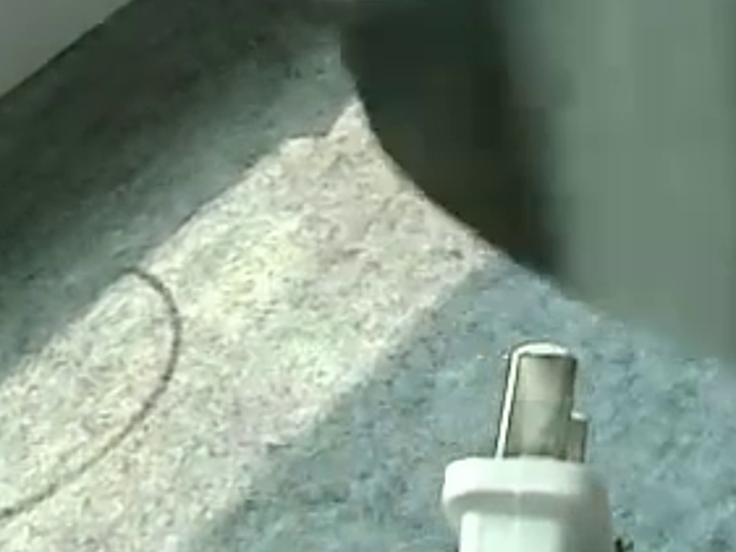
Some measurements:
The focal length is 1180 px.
[request] Where along the depth axis is the spot at pixel (483, 349), counting from the camera? I need it in inches.
[reply] 13.2
[request] Estimate how far from the lens the spot at pixel (415, 244) is. I need it in inches.
[reply] 15.0
[request] Tell me the depth offset from the spot at pixel (629, 542) to the spot at pixel (11, 98). I need it in inches.
[reply] 10.3
[request] which one closer to camera, the spot at pixel (98, 453) or the spot at pixel (158, 129)?
[reply] spot at pixel (98, 453)
[request] need distance the spot at pixel (98, 453) to the spot at pixel (629, 542)
I need it in inches.
[reply] 6.4
[request] Give me the depth of the spot at pixel (244, 61). I need it in inches.
[reply] 19.6
